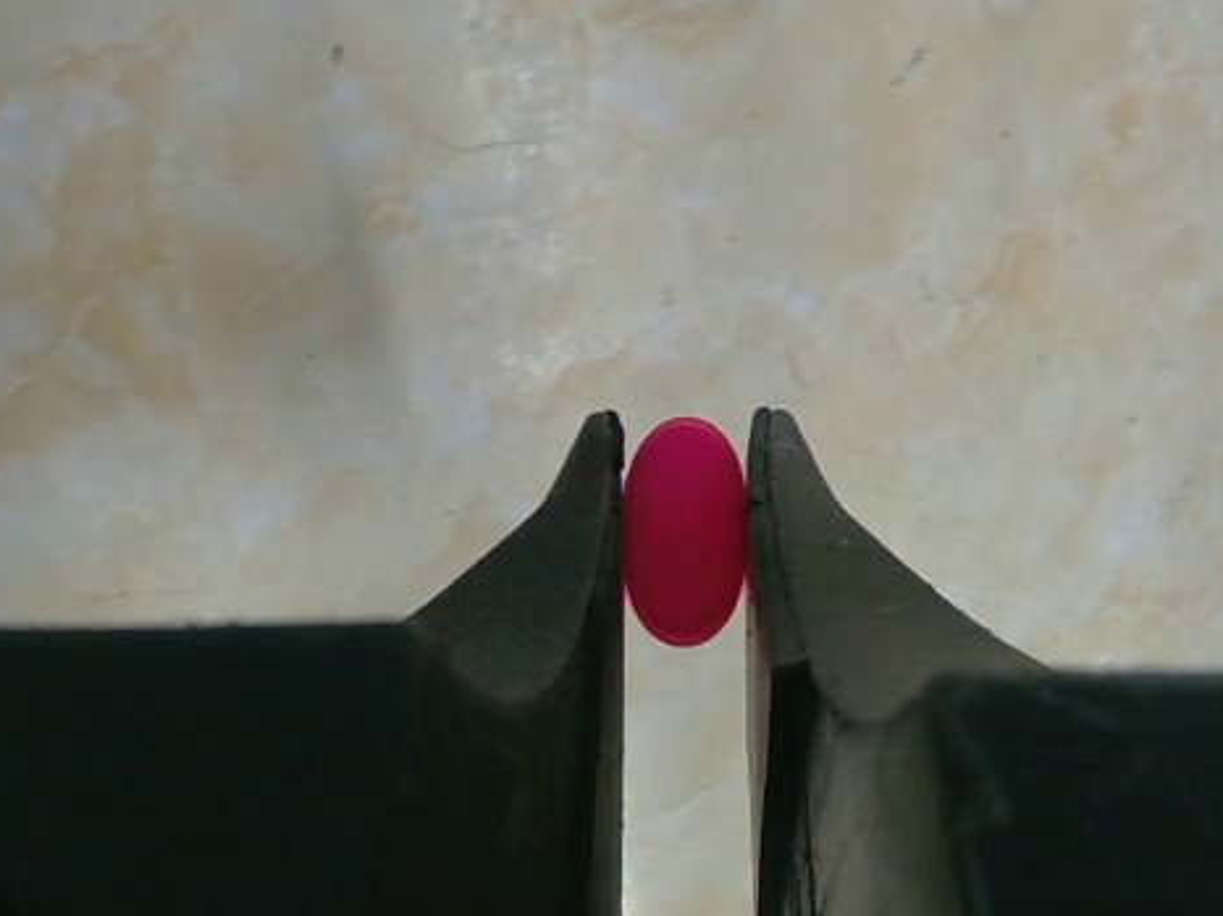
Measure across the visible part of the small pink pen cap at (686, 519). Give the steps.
Physical span ≈ 2.6 cm
Edge pixels: (686, 418), (686, 646)
Span in the image = 646 − 418 = 228 px
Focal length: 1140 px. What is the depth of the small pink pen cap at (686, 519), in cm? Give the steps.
Distance = focal length × physical span ÷ span in the image = 1140 × 2.6 ÷ 228 = 13.0 cm
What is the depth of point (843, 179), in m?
0.239
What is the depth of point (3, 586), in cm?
17.1
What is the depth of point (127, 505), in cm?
17.8
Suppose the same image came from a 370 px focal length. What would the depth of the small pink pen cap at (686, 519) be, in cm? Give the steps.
Distance = focal length × physical span ÷ span in the image = 370 × 2.6 ÷ 228 = 4.2 cm
